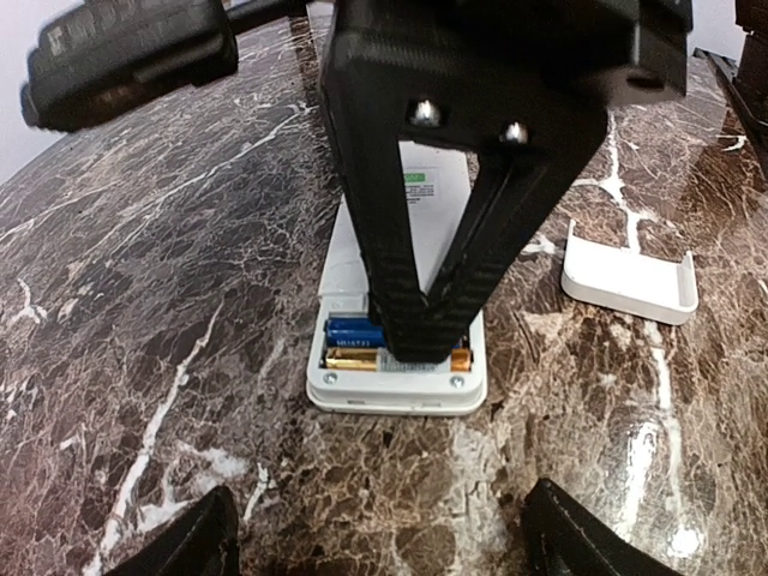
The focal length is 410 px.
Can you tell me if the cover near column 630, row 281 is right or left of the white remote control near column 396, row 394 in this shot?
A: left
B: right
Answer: B
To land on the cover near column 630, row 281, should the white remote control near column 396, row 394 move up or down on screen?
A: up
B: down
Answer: A
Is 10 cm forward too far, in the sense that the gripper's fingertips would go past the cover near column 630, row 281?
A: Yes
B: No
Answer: A
